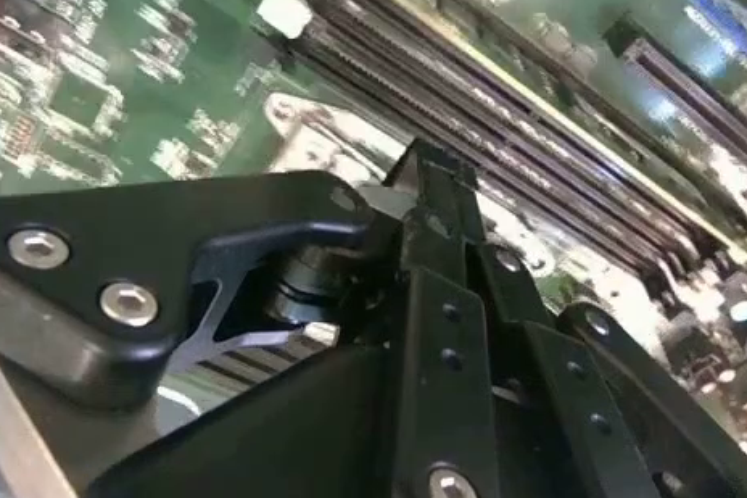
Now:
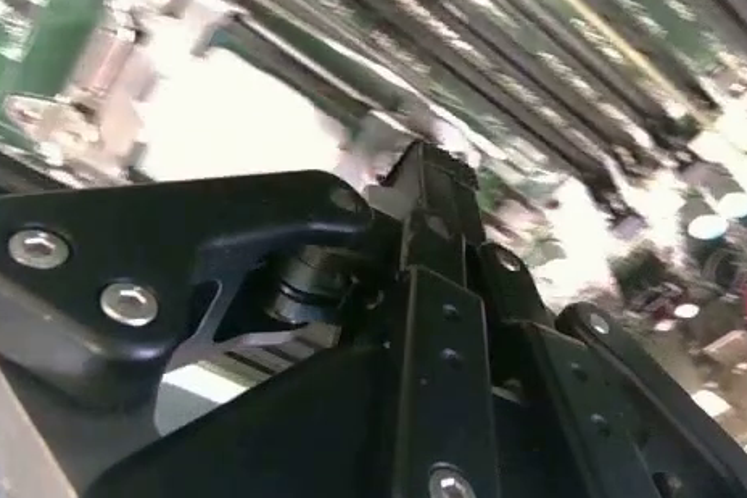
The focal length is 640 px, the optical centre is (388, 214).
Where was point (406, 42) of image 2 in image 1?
[501, 185]
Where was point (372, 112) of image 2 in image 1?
hidden
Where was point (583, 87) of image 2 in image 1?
[641, 210]
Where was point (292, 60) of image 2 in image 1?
hidden
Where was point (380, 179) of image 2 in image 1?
hidden
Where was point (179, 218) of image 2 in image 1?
on the gripper
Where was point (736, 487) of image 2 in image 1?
on the gripper
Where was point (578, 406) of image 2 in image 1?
on the gripper
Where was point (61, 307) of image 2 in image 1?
on the gripper
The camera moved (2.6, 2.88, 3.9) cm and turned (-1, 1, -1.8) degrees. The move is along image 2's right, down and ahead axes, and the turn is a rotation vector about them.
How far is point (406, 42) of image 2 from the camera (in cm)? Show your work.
In image 1: (501, 185)
Lens distortion: small
Without the rotation = (501, 185) rotated by (1, -1, 1.8) degrees = (491, 177)
Shift in y = 177 − 42 = 135 px
Pixels from centre = 177 − 214 = -37 px
Depth = (focal length × move down − pixels from centre × move ahead) ÷ shift = (640 × 2.88 − (-37) × 3.9) ÷ 135 = (1843.2 − (-144.3)) ÷ 135 = 1987.5 ÷ 135 = 14.7 cm
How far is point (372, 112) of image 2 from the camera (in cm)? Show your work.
In image 1: hidden, so can't triangulate
Depth ≈ 15.6 cm
